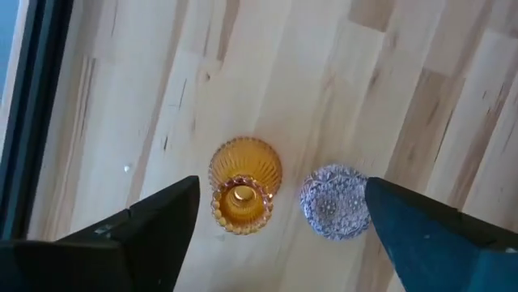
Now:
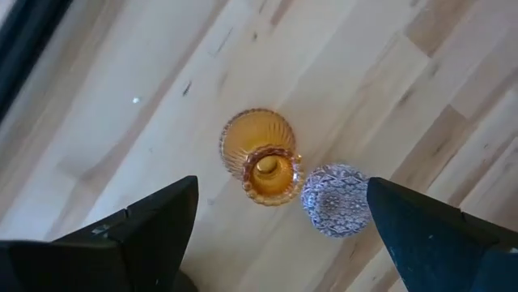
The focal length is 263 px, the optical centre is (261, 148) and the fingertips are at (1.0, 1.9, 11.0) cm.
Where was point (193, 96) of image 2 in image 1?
[173, 148]
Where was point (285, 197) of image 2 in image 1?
[262, 220]
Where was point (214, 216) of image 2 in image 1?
[230, 251]
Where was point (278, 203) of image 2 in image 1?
[258, 229]
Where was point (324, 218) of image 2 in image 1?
[327, 224]
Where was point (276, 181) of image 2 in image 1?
[252, 207]
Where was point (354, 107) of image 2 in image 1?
[325, 106]
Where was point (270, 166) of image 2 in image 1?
[249, 193]
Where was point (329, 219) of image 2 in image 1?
[332, 224]
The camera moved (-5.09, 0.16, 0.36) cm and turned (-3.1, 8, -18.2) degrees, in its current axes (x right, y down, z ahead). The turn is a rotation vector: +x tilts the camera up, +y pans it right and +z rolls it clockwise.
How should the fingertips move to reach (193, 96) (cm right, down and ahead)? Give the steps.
Same point in image 1: (173, 148)
Lens distortion: small
Corrected for the turn = (173, 148) rotated by (3.1, -8, 18.2) degrees = (137, 98)
Parallax in x = 137 - 193 = -56 px
Pixels from centre = 137 - 261 = -124 px
Depth = (focal length * move right - pixels from centre * move ahead) / parallax = (263 * (-5.09) - (-124) * 0.36) / (-56) = (-1338.67 - (-44.64)) / (-56) = -1294.03 / (-56) = 23.1 cm
Right of the camera = (x - centre x) * depth / focal length = (193 - 261) * 23.1 / 263 = -6.0 cm
Down from the camera = (y - centre y) * depth / focal length = (96 - 148) * 23.1 / 263 = -4.6 cm
Offset = (right, down, depth) - fingertips = (-6.0, -4.6, 23.1) - (1.0, 1.9, 11.0) = (-7.0, -6.5, 12.1) cm
Between the fingers? no
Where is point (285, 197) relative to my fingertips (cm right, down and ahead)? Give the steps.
Same point in image 1: (262, 220)
Lens distortion: small
Corrected for the turn = (262, 220) rotated by (3.1, -8, 18.2) degrees = (205, 197)
Parallax in x = 205 - 285 = -80 px
Pixels from centre = 205 - 261 = -56 px
Depth = (focal length * move right - pixels from centre * move ahead) / parallax = (263 * (-5.09) - (-56) * 0.36) / (-80) = (-1338.67 - (-20.16)) / (-80) = -1318.51 / (-80) = 16.5 cm
Right of the camera = (x - centre x) * depth / focal length = (285 - 261) * 16.5 / 263 = 1.5 cm
Down from the camera = (y - centre y) * depth / focal length = (197 - 148) * 16.5 / 263 = 3.1 cm
Offset = (right, down, depth) - fingertips = (1.5, 3.1, 16.5) - (1.0, 1.9, 11.0) = (0.5, 1.2, 5.5) cm
Between the fingers? no
